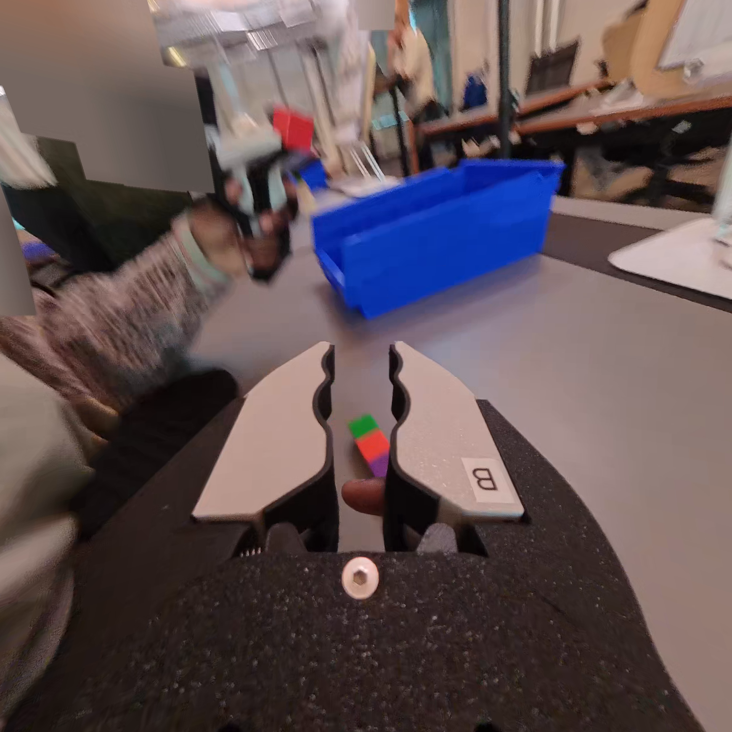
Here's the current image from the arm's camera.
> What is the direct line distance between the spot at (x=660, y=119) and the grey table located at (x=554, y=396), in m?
1.852 meters
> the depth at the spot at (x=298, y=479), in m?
0.070 meters
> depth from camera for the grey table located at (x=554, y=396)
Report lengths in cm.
23.7 centimeters
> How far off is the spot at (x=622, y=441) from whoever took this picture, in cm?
19.8 centimeters
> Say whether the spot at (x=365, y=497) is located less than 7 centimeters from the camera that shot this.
No
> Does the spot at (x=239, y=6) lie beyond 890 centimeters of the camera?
No
